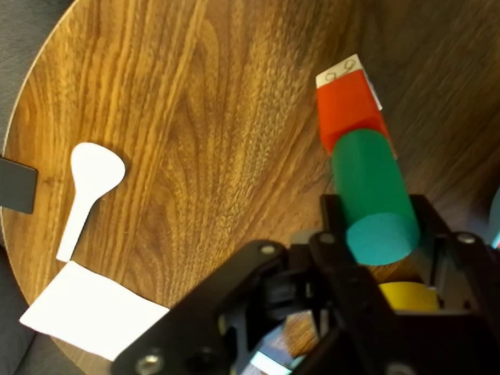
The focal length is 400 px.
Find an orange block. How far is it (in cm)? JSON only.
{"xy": [348, 108], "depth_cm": 19.9}
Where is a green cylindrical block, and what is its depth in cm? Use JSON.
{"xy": [369, 185], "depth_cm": 15.0}
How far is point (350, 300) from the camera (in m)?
0.091
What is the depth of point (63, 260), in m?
0.366
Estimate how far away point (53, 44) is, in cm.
25.4
